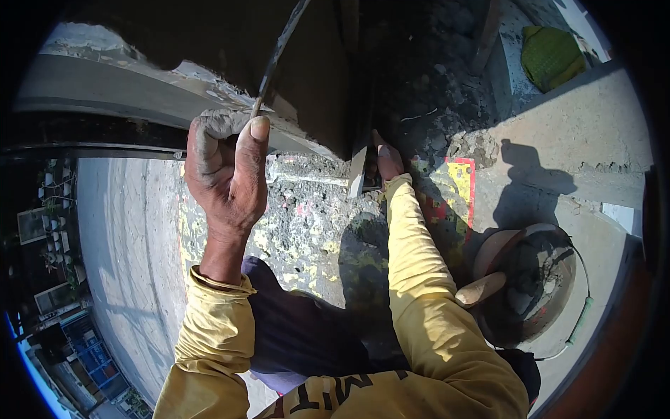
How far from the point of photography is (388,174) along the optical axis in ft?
1.400

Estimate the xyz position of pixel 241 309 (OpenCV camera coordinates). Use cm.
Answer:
(-11.0, 11.7, 22.0)

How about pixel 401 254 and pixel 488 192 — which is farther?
pixel 488 192

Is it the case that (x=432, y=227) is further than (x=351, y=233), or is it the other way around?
(x=351, y=233)

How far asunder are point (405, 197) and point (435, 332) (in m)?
0.254

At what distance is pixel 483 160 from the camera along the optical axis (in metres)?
0.466

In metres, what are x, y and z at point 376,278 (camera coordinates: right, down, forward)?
(0.113, 0.184, 0.560)

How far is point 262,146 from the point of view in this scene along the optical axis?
150 millimetres

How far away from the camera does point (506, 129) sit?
37.0cm

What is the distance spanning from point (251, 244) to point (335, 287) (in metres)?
0.305

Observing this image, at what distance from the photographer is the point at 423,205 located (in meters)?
0.511

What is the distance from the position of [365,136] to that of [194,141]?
38.9 cm

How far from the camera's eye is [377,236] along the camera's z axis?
54.4 centimetres

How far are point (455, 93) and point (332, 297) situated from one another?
2.267 ft

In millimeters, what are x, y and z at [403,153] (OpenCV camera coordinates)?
(173, -141, 516)

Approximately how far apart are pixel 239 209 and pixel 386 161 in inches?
13.12

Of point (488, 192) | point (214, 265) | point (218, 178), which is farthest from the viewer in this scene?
point (488, 192)

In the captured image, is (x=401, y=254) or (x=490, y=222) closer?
(x=401, y=254)

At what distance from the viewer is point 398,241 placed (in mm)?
373

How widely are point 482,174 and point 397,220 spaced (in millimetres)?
294

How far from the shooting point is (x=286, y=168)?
588 mm

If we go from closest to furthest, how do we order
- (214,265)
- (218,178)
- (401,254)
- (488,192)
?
(218,178), (214,265), (401,254), (488,192)

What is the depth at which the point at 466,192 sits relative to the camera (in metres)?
0.480
